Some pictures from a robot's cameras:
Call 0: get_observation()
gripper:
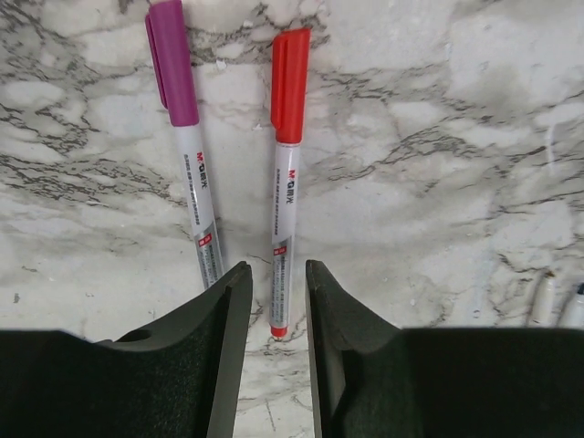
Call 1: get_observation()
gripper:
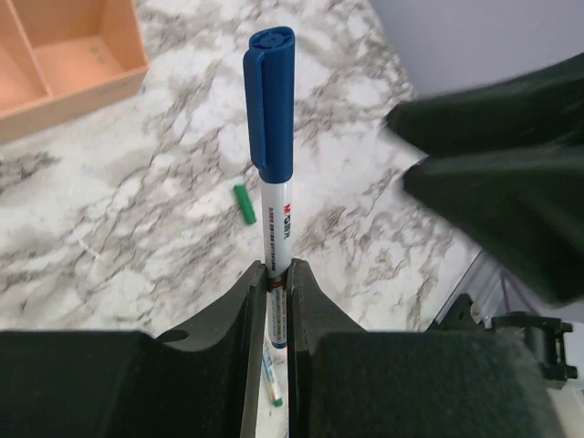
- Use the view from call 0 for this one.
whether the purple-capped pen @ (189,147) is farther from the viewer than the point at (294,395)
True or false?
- False
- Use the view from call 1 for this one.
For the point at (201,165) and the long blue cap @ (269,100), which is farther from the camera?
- the point at (201,165)
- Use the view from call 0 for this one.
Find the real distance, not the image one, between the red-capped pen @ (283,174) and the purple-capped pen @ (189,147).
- roughly 3.9 centimetres
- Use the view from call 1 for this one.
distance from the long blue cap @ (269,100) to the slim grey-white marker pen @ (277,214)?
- Around 4.0 centimetres, point to point.
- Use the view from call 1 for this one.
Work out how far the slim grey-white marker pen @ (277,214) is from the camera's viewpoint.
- It's about 11.9 centimetres away.
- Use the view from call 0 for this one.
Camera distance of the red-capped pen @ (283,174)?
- Close to 14.8 centimetres.
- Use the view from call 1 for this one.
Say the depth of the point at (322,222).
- It's about 42.7 centimetres away.
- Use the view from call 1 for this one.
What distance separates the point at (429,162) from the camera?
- The point at (429,162) sits about 11.2 centimetres away.
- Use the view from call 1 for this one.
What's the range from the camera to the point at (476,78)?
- I'd estimate 58.6 centimetres.
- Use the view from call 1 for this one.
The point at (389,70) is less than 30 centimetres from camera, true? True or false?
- False
